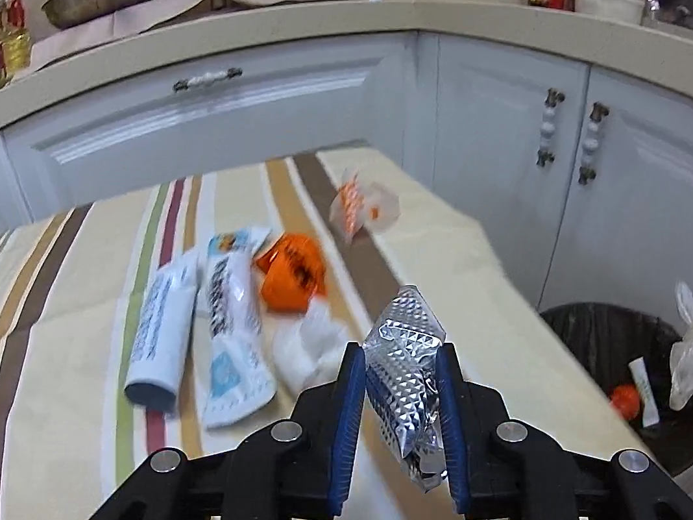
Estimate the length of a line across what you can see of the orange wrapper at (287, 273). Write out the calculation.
Real size ≈ 3.9 cm
Edge pixels: (262, 278), (326, 267)
Size in pixels = sqrt((326 - 262)^2 + (278 - 267)^2) = 65 px
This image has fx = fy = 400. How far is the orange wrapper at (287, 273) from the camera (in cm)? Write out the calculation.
Distance from the camera = focal length * real size / size in pixels = 400 * 3.9 / 65 = 24.0 cm
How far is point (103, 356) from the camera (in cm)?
19.6
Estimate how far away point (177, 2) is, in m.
0.515
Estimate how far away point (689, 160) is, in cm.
37.1
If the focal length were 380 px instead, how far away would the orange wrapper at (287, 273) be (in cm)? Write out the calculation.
Distance from the camera = focal length * real size / size in pixels = 380 * 3.9 / 65 = 22.8 cm
